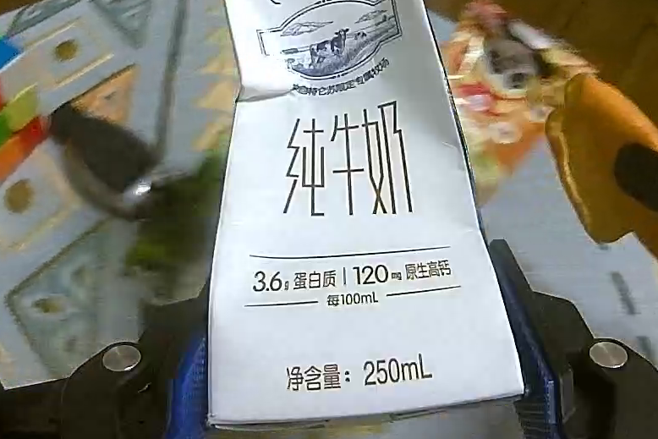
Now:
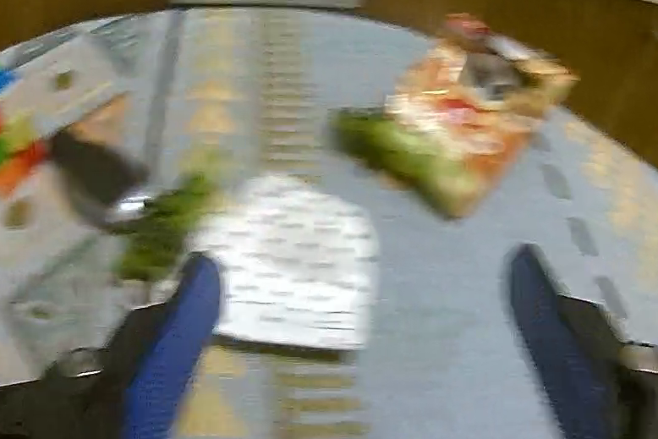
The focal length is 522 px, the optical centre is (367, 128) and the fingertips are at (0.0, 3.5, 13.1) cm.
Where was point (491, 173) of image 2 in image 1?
[512, 164]
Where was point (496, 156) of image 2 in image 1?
[515, 146]
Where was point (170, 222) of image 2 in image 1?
[185, 209]
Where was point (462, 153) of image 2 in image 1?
[482, 142]
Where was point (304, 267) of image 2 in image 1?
[330, 260]
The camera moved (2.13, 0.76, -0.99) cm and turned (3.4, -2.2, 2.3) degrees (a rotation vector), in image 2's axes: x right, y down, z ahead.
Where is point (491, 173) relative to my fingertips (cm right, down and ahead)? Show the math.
In image 1: (512, 164)
Lens distortion: small
Corrected for the turn = (512, 164) rotated by (-3.4, 2.2, -2.3) degrees = (537, 190)
Disparity in x = 537 - 491 = 46 px
Pixels from centre = 537 - 367 = 170 px
Depth = (focal length * move right - pixels from centre * move ahead) / disparity = (522 * 2.13 - 170 * (-0.99)) / 46 = (1111.86 - (-168.3)) / 46 = 1280.16 / 46 = 27.8 cm
Right of the camera ~ 6.8 cm
Down from the camera ~ 2.5 cm
Offset = (right, down, depth) - fingertips = (6.8, 2.5, 27.8) - (0.0, 3.5, 13.1) = (6.8, -1.0, 14.7) cm
Would closing now pinch that exact spot? no
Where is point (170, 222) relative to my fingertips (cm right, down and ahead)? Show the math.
In image 1: (185, 209)
Lens distortion: too large to triangulate
Depth by eye ~ 20.6 cm
Right of the camera ~ -8.3 cm
Down from the camera ~ 4.0 cm
Offset = (right, down, depth) - fingertips = (-8.3, 4.0, 20.6) - (0.0, 3.5, 13.1) = (-8.3, 0.5, 7.5) cm
Would closing now pinch that exact spot? no
